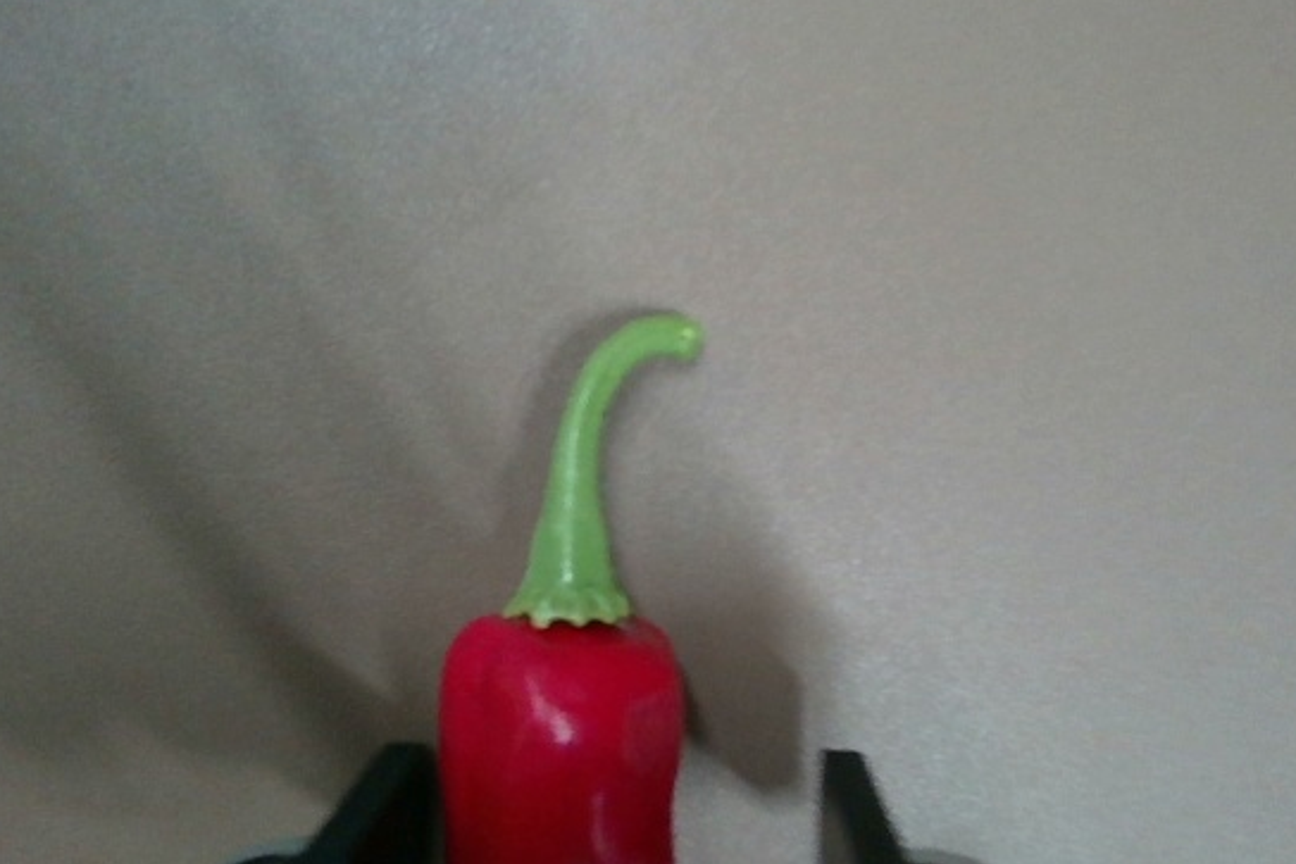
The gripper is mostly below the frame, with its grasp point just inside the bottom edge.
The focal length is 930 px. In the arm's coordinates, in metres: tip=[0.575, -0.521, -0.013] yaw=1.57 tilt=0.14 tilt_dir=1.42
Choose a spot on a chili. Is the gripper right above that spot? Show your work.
Chili: pixel (568, 822)
Going straight down, the gripper lands at: (623, 823)
Offset right in the image: about -0.010 m
Offset up in the image: about 0.020 m
Image right, in the arm's axes = (cos(yaw), sin(yaw)) = (cos(1.57), sin(1.57)) = (0.001, 1.000)
Image up, in the arm's axes = (-sin(yaw), cos(yaw)) = (-1.000, 0.001)
Move = offset right * image right + offset up * image up = -0.010 * (0.001, 1.000) + 0.020 * (-1.000, 0.001) = (-0.020, -0.010) m
Target = tip + move = (0.575, -0.521) + (-0.020, -0.010) = (0.555, -0.531) m
Distance to move = sqrt((-0.020)^2 + (-0.010)^2) = 0.022 m
Lined up (within 0.02 m)? 0.022 >= 0.02, so no
